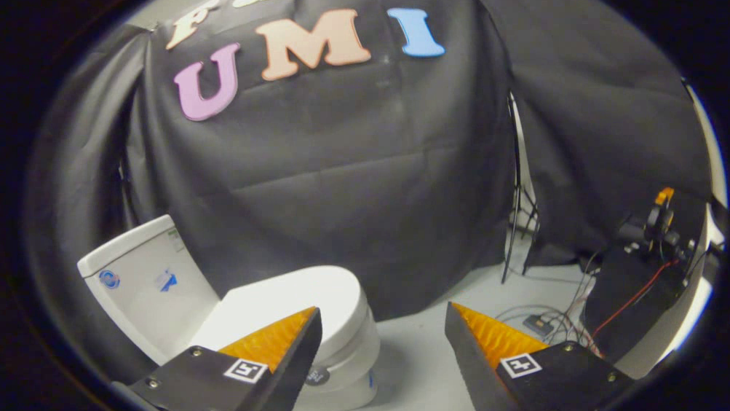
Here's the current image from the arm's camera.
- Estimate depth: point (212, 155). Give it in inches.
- Around 28.4 inches.
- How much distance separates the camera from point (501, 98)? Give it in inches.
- Around 27.9 inches.
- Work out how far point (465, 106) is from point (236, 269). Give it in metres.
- Around 1.088 metres.
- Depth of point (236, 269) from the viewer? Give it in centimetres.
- Around 82.2 centimetres.
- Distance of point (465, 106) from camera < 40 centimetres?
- No.
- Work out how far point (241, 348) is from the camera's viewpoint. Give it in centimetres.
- Around 8.2 centimetres.
